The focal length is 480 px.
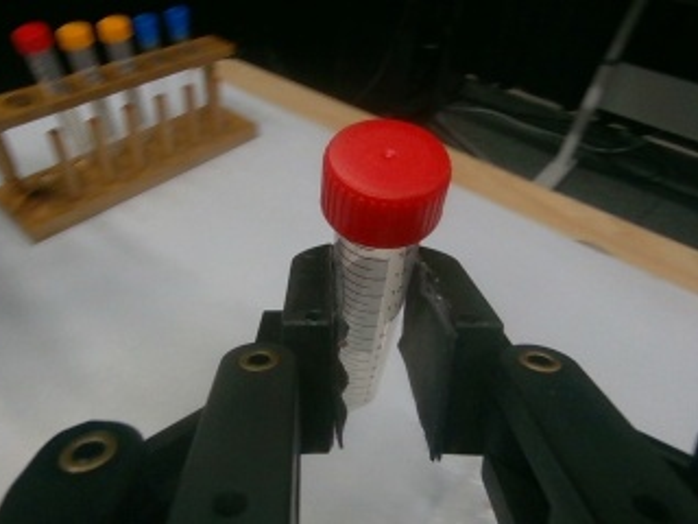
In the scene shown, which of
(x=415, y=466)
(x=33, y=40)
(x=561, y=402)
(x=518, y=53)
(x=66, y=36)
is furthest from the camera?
(x=518, y=53)

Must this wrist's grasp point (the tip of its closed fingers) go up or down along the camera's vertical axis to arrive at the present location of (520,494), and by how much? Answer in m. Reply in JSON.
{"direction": "down", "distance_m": 0.027}

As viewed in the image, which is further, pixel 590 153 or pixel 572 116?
pixel 572 116

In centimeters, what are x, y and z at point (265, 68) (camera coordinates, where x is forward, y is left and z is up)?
(155.9, 28.0, 64.2)

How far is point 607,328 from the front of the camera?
1.154 ft

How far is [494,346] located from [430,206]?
0.96 inches

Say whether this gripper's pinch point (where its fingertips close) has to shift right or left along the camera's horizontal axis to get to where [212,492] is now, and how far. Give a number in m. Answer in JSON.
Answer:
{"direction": "left", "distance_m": 0.016}

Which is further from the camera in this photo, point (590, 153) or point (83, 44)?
point (590, 153)

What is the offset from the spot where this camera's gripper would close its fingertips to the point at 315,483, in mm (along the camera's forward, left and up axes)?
(135, 21, -110)

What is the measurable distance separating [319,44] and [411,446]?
1505mm

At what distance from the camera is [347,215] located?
6.5 cm

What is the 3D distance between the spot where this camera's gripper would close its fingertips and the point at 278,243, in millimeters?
273

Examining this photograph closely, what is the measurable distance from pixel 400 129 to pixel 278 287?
28.4 centimetres

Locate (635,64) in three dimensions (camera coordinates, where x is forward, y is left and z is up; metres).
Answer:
(1.479, -0.870, 0.601)

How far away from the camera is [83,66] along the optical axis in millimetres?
355

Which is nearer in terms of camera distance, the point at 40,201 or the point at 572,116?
the point at 40,201

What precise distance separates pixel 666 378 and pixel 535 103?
2007 millimetres

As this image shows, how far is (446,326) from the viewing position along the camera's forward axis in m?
0.076

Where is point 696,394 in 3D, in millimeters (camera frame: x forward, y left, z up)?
(318, -225, -86)

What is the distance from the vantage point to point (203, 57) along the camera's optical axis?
1.404ft

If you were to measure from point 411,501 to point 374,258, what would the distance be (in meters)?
0.209

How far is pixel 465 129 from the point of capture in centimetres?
188.5

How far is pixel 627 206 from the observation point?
1603 mm

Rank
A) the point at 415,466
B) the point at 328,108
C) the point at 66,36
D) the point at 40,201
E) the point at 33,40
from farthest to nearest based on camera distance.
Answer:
the point at 328,108
the point at 40,201
the point at 66,36
the point at 33,40
the point at 415,466

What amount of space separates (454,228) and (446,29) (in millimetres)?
1386

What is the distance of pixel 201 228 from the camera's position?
0.381m

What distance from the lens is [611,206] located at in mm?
1595
